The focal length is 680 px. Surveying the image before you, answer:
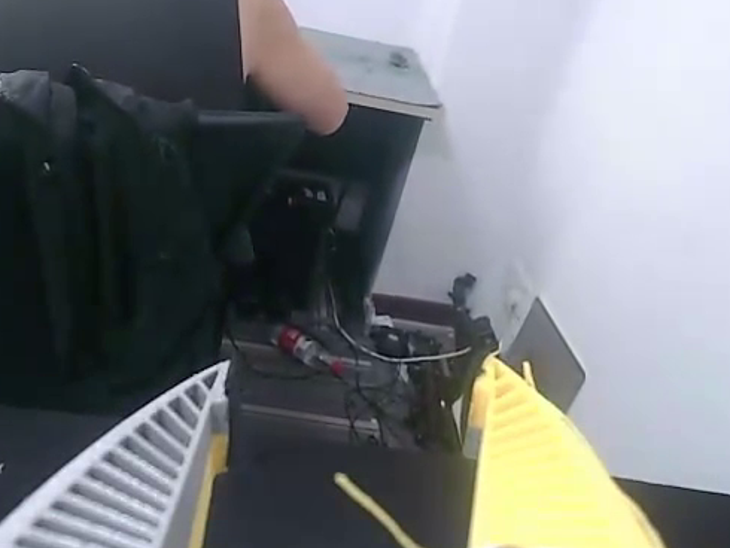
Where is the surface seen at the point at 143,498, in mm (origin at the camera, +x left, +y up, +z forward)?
(30, -30, 90)

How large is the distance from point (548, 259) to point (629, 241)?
0.879 ft

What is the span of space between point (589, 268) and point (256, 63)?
2.495ft

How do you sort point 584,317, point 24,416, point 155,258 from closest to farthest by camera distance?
1. point 24,416
2. point 155,258
3. point 584,317

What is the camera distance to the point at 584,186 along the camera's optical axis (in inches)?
52.53

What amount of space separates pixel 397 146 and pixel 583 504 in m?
1.52

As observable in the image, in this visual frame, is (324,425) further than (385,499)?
Yes

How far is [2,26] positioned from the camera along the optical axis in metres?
0.70

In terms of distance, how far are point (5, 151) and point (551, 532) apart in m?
0.61

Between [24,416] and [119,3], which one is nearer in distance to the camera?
[24,416]

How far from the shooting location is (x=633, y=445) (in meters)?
1.11

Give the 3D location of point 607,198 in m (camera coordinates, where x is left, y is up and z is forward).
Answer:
(-0.433, 0.136, 1.256)

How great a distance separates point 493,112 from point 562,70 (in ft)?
0.56

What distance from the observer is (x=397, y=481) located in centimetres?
53.0

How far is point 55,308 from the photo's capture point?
2.163ft

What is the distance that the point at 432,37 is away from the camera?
157.8 centimetres

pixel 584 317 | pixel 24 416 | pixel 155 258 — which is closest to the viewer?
pixel 24 416

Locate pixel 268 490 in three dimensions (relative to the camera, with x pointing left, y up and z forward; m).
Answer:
(0.069, -0.155, 0.486)

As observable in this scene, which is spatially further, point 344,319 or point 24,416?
point 344,319

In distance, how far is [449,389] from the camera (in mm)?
1608

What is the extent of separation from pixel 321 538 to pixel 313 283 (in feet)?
4.24

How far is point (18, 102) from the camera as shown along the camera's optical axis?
553 mm

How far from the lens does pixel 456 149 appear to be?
1614 mm
